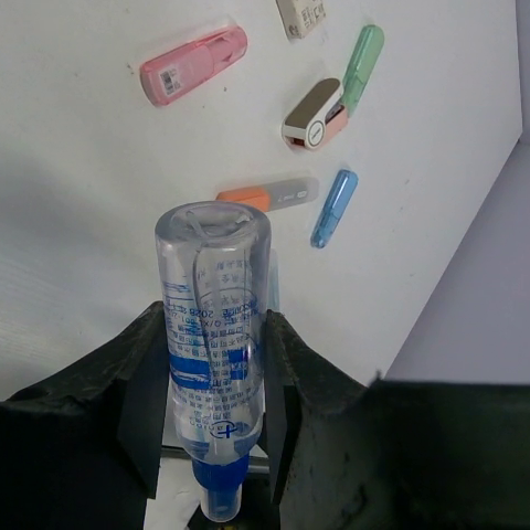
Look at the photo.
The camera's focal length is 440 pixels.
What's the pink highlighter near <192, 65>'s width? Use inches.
1.0 inches

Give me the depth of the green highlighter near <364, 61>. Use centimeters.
39.2 centimeters

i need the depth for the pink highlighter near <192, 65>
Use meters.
0.275 meters

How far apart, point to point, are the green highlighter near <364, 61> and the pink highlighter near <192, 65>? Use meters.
0.196 meters

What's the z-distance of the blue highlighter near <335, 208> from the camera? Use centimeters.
44.3 centimeters

